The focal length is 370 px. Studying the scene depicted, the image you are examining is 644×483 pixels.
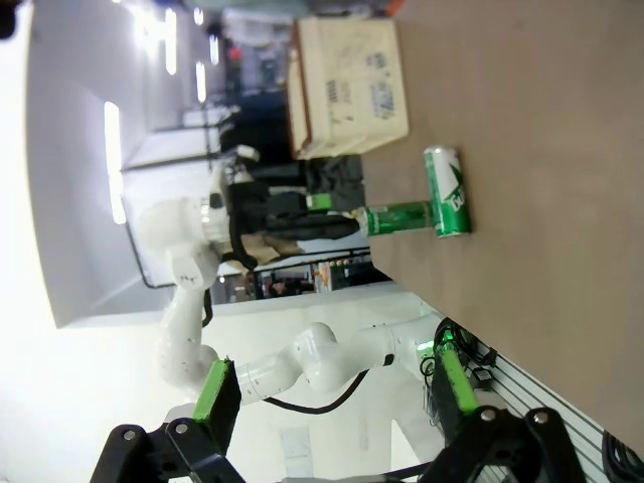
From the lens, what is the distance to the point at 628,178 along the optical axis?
221mm

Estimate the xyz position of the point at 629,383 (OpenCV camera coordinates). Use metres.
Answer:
(0.264, 0.116, 0.226)

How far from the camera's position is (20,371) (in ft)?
4.969

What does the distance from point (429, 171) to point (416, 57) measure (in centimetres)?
24.1

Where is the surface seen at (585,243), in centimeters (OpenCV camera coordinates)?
(24.3, -0.7, 28.4)

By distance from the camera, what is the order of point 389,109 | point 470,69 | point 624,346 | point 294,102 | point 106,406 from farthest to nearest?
point 106,406, point 294,102, point 389,109, point 470,69, point 624,346

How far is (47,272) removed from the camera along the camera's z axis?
1607 mm

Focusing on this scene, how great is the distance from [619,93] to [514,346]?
32.4 cm

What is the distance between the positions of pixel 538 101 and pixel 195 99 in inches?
102.60

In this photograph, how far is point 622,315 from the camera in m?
0.240

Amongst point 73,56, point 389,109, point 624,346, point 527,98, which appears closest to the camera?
point 624,346

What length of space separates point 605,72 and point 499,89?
168mm

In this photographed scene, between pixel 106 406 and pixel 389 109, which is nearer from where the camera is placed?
pixel 389 109

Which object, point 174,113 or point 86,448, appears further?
point 174,113

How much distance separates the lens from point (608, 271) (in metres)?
0.256

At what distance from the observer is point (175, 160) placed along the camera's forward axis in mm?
2155

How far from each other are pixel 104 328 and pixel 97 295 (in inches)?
30.56

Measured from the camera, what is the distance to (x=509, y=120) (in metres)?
0.371

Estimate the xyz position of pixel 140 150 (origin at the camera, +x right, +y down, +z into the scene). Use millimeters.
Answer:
(-1328, -717, 2336)

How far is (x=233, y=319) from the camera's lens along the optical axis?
156.4cm

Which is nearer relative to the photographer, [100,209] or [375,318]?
[375,318]

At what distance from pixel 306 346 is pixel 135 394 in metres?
1.206

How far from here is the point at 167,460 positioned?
0.315 feet
